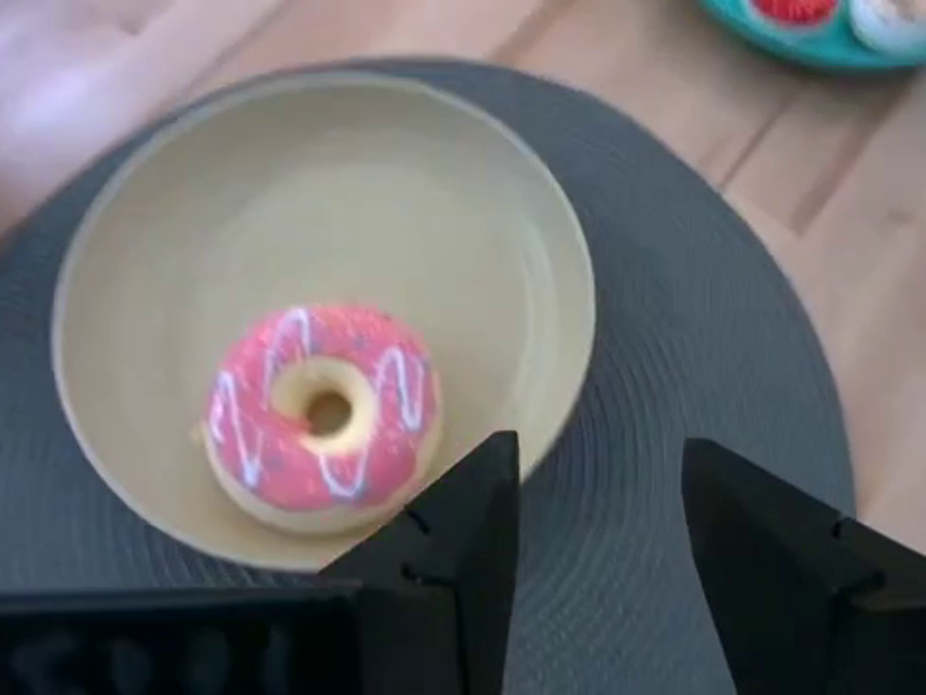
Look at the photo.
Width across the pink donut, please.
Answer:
Around 79 mm.
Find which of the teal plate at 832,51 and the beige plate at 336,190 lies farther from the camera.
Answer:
The teal plate.
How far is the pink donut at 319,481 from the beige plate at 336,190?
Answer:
Around 130 mm.
